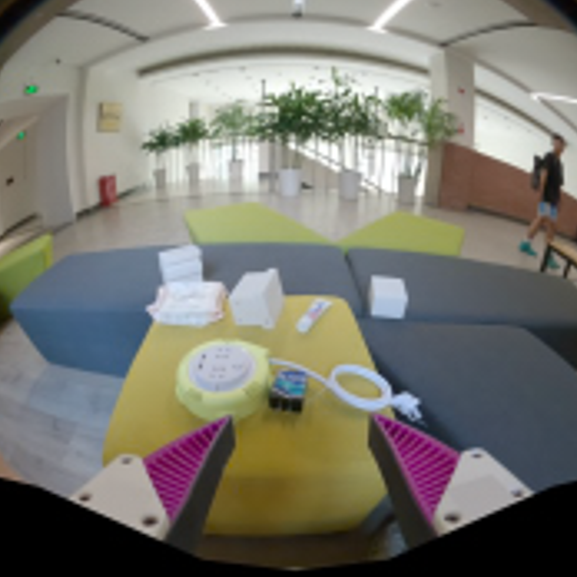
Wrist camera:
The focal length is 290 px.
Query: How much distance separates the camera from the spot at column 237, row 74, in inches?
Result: 209.0 inches.
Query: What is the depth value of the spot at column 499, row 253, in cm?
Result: 250.5 centimeters.
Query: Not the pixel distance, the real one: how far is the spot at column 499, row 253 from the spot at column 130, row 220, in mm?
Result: 4430 millimeters.
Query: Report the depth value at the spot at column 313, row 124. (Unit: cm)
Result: 347.5 centimeters.
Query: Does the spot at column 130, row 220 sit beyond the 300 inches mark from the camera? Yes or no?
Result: No.
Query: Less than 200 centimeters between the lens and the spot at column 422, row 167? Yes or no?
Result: No.
